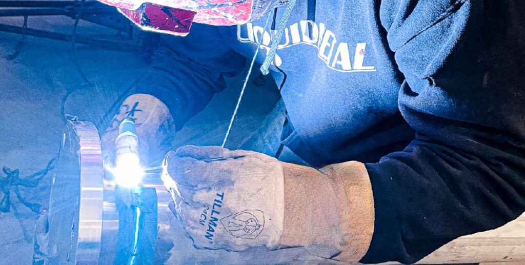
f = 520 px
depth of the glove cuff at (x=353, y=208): 68 centimetres.
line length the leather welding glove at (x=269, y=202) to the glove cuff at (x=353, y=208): 11 centimetres.
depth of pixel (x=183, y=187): 68 centimetres.
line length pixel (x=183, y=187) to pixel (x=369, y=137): 37 centimetres.
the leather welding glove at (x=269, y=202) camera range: 66 centimetres.
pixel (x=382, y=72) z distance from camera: 78 centimetres.
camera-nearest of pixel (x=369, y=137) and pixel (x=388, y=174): Pixel (x=388, y=174).
